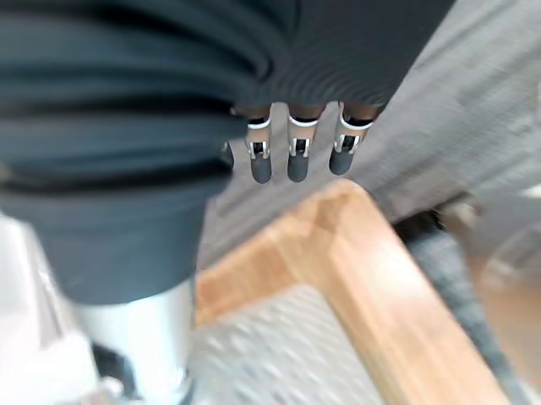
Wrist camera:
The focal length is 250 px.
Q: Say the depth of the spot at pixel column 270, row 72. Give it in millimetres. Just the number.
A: 61
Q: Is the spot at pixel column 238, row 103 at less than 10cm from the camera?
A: Yes
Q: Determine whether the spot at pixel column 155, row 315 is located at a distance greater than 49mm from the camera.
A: Yes
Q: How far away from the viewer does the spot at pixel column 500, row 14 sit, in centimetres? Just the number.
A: 59.4
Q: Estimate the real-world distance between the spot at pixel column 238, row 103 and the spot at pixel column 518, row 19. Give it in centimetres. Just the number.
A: 91.6
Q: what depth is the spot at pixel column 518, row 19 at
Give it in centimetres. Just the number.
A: 58.2
